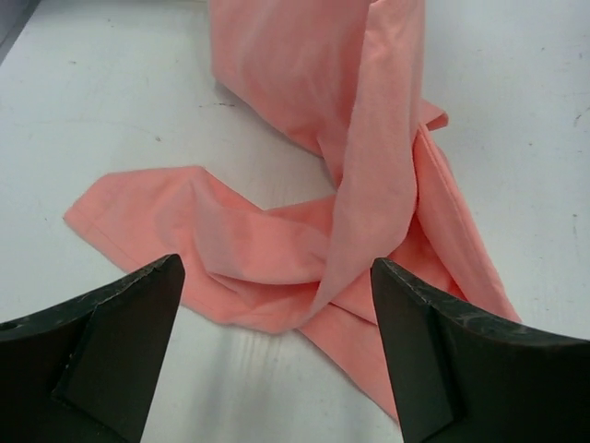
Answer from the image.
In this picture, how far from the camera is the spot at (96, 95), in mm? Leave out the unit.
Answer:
338
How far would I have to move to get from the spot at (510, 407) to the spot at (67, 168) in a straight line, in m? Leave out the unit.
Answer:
0.346
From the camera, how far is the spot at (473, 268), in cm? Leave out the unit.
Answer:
23.8
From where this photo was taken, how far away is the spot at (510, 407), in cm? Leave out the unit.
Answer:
6.0
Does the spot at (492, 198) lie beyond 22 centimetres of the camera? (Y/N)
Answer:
Y
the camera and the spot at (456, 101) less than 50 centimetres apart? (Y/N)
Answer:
Y
